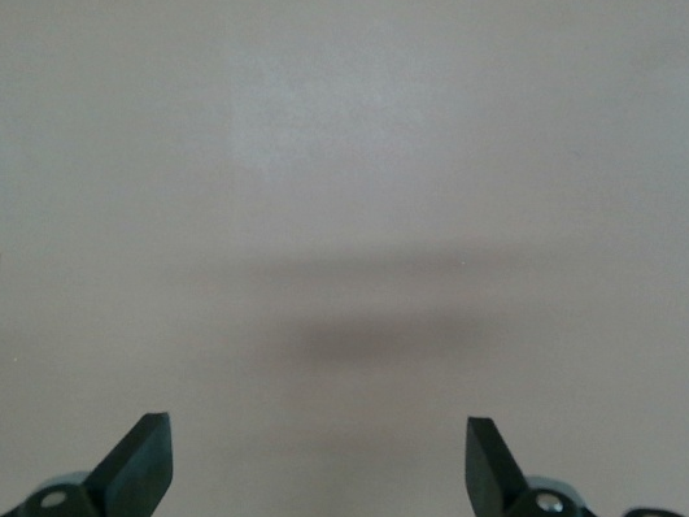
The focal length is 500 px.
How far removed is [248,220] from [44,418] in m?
0.336

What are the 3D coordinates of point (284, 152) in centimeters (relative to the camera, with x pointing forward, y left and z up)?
(53.5, 6.4, 11.3)

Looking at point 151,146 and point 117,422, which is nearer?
point 151,146

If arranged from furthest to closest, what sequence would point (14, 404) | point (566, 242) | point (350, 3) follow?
point (14, 404) > point (566, 242) > point (350, 3)

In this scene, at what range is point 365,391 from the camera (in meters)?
0.578

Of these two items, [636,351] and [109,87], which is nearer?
[109,87]

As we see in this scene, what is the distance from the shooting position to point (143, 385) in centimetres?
58.2

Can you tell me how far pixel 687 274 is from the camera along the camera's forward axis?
1.802 feet

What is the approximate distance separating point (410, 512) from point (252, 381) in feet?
0.812

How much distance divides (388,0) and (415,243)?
0.255 m

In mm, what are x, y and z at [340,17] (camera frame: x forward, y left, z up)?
(511, 4, 249)

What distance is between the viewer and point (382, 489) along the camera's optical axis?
59.9 cm

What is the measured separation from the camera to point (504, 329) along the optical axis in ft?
1.849

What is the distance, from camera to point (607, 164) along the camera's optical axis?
0.531 meters

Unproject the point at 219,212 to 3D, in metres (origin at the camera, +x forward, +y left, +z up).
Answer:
(0.547, 0.135, 0.050)

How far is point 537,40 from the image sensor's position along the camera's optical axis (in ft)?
1.678

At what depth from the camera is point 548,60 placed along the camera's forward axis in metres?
0.514

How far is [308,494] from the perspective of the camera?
0.602 metres

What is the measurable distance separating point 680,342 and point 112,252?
647mm

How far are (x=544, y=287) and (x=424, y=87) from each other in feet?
0.838

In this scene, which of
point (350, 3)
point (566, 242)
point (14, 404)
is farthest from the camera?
point (14, 404)

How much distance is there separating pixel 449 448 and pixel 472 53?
443 millimetres

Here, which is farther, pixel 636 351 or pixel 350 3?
pixel 636 351
